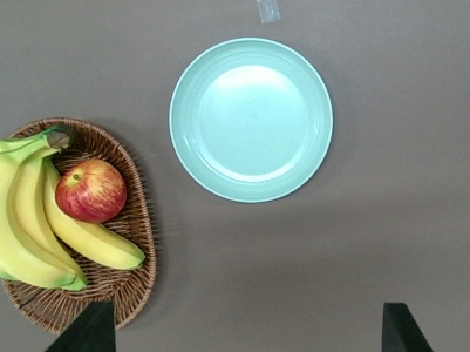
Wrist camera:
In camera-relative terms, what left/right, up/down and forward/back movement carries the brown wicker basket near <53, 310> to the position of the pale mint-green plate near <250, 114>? 25.8 cm right, 25.3 cm up, 2.1 cm back
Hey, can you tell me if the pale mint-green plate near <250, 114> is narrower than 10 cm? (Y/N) N
